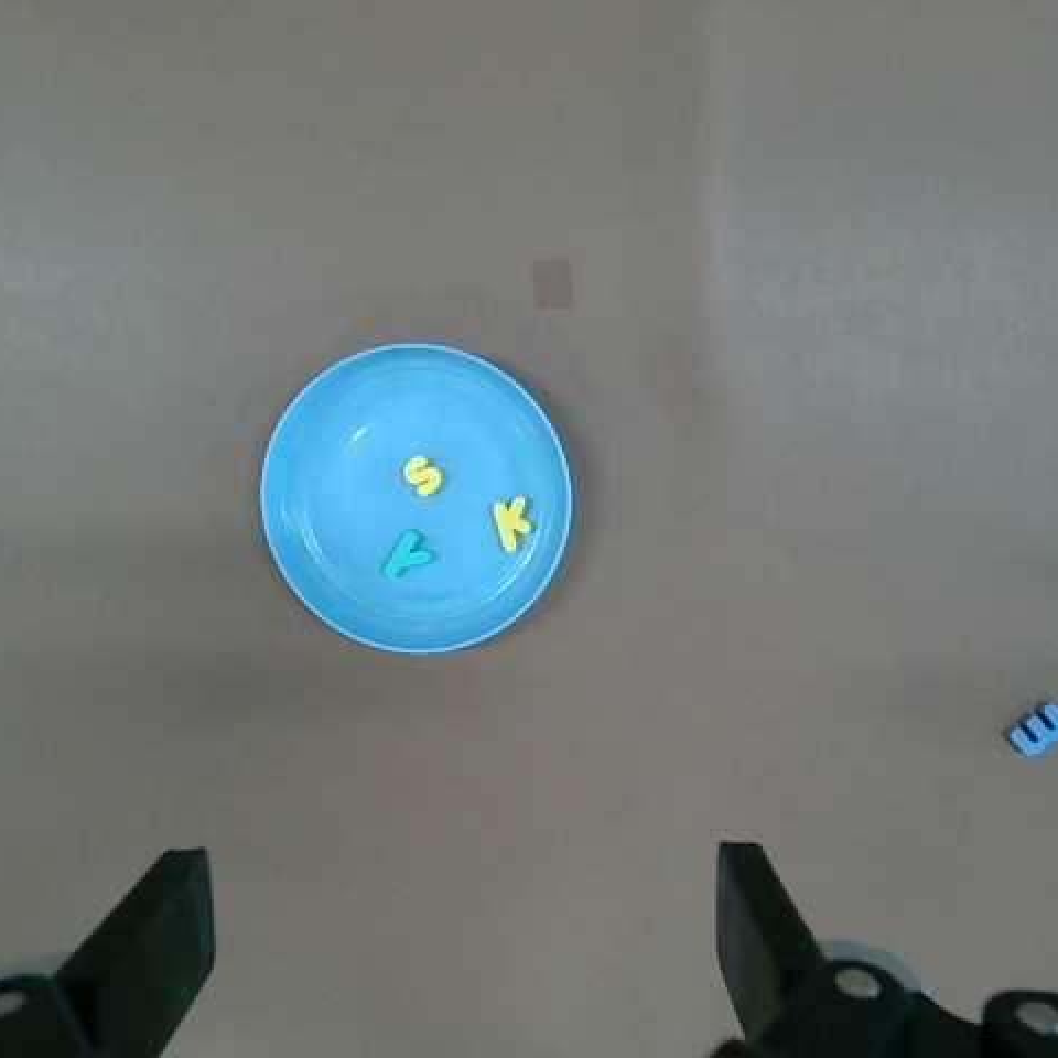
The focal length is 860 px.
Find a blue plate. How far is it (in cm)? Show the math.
Position in the image: (415, 472)
Opposite edges: (261, 498), (571, 498)
Span in the image = 571 - 261 = 310 px
Physical span ≈ 19.8 cm
Depth = focal length × physical span / span in the image = 860 × 19.8 / 310 = 54.9 cm
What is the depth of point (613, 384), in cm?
55.1
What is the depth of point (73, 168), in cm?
54.0
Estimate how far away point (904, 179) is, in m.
0.527
